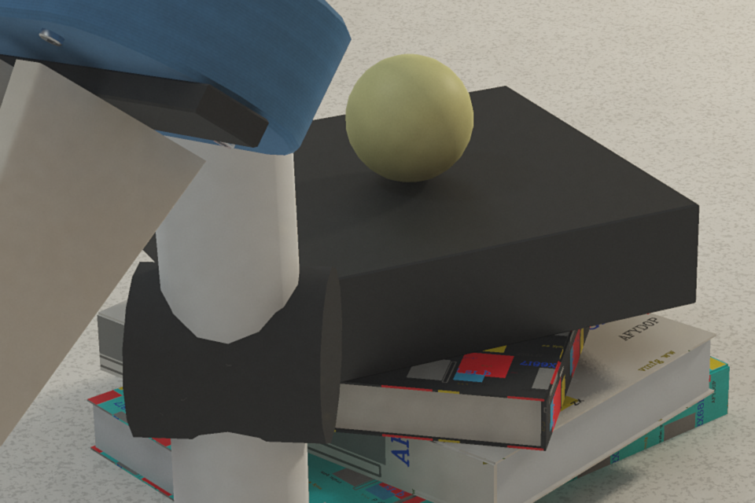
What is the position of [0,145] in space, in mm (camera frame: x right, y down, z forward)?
(-73, -21, 497)

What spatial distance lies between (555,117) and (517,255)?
15.2 centimetres

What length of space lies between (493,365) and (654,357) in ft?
0.31

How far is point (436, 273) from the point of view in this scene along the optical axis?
3.481ft

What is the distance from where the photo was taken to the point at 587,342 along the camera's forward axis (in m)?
1.15

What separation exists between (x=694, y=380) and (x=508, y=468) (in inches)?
5.34

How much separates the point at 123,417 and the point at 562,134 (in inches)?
9.53

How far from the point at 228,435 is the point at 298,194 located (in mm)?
213

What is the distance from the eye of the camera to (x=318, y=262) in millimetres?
1057

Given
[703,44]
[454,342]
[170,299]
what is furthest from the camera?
[703,44]

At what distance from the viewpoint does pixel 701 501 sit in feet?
3.69

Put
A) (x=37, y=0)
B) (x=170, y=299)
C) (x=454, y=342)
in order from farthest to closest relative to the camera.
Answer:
(x=454, y=342) > (x=170, y=299) > (x=37, y=0)

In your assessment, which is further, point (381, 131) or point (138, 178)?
point (381, 131)

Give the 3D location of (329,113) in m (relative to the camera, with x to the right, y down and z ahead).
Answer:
(-0.030, -0.086, 1.591)

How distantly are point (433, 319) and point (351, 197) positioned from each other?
0.08 m

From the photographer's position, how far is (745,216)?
1426 millimetres

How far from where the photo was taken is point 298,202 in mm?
1118

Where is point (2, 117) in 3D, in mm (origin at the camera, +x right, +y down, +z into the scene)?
(-73, -26, 500)

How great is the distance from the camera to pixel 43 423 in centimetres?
120.5

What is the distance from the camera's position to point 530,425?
1.05 meters

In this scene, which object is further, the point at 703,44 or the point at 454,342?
the point at 703,44

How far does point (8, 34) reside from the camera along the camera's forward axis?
51.7 centimetres

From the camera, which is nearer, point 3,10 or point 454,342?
point 3,10
